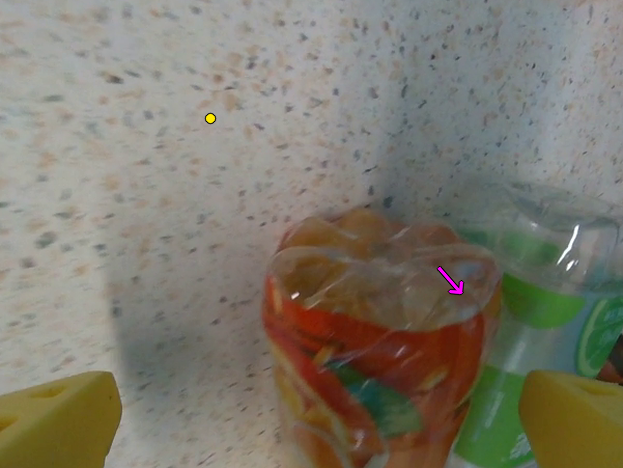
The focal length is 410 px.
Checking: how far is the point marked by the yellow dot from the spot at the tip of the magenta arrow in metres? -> 0.077
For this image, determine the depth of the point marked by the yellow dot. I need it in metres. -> 0.109
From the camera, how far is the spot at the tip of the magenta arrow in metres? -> 0.093
